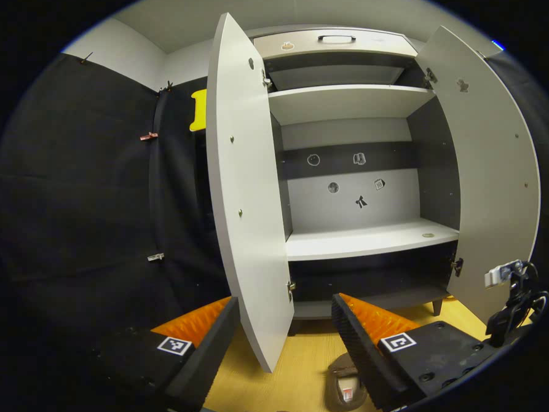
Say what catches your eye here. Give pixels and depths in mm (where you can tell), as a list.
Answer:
- top drawer (334,43)
- cabinet (369,240): 455 mm

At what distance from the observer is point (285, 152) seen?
693 mm

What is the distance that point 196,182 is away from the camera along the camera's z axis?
947mm

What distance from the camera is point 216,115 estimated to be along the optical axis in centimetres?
19.1

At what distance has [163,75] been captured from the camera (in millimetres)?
919

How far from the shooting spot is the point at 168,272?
893 mm

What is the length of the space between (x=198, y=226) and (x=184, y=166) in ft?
1.20

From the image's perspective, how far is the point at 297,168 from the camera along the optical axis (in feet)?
2.27

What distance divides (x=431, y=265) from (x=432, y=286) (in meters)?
0.12

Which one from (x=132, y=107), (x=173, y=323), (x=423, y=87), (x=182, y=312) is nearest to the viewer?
(x=173, y=323)

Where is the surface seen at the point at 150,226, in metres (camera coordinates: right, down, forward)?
(-0.634, 0.119, 0.854)

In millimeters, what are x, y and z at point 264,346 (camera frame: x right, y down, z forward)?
(-20, 253, 236)

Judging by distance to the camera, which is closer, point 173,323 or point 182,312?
point 173,323

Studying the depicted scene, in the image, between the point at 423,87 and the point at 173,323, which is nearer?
the point at 173,323

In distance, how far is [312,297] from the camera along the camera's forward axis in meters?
0.51

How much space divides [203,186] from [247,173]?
755mm

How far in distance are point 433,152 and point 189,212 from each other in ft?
3.56

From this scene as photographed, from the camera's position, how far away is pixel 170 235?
0.93 metres
